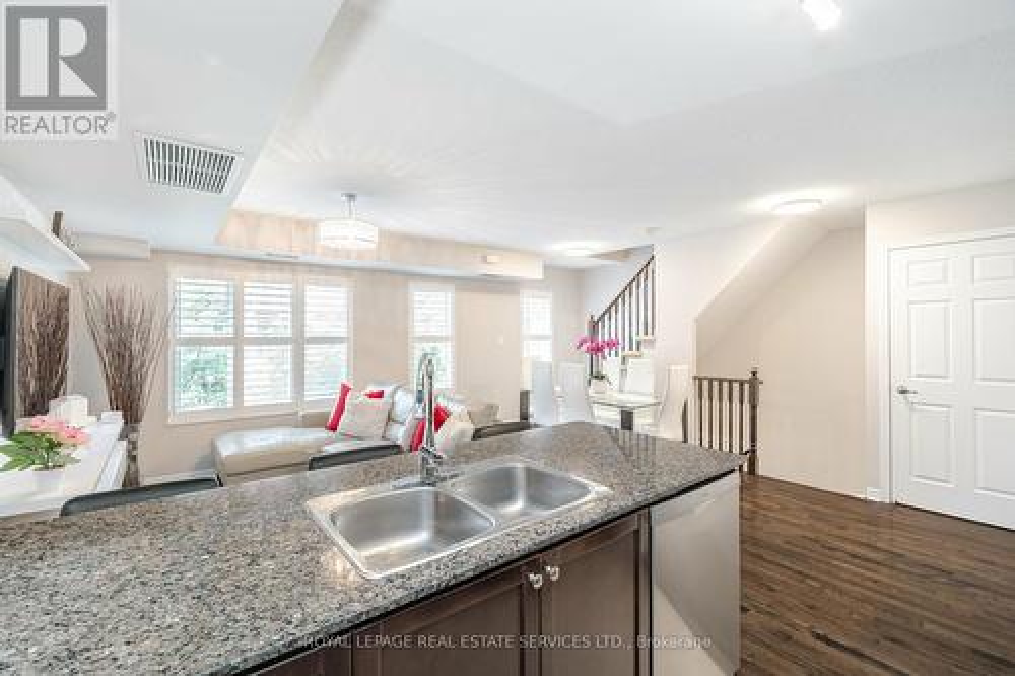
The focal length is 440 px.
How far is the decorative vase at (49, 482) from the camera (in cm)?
166.9
